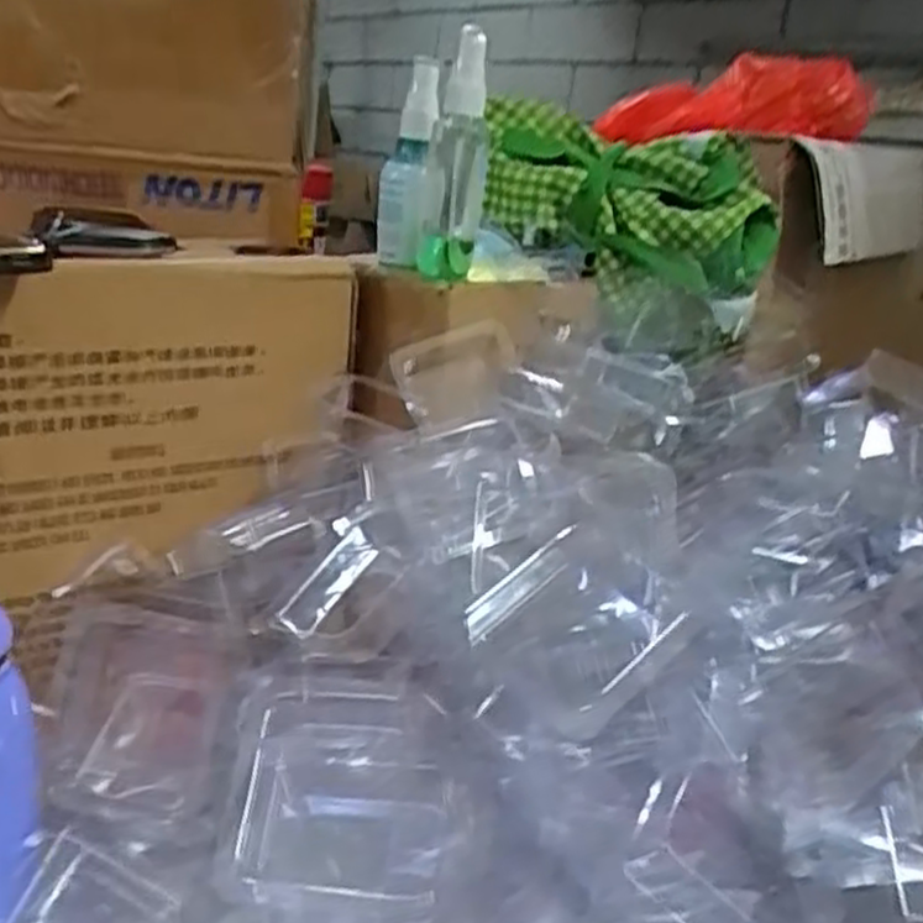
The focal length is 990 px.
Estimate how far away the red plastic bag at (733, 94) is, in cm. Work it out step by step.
Opposite edges: (595, 119), (871, 112)
Physical size ≈ 20.5 cm
Size in pixels = √((871 - 595)² + (119 - 112)²) = 276 px
Depth = focal length × physical size / size in pixels = 990 × 20.5 / 276 = 73.5 cm
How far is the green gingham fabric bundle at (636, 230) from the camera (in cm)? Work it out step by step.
Opposite edges: (484, 215), (779, 215)
Physical size ≈ 19.5 cm
Size in pixels = 779 - 484 = 295 px
Depth = focal length × physical size / size in pixels = 990 × 19.5 / 295 = 65.4 cm
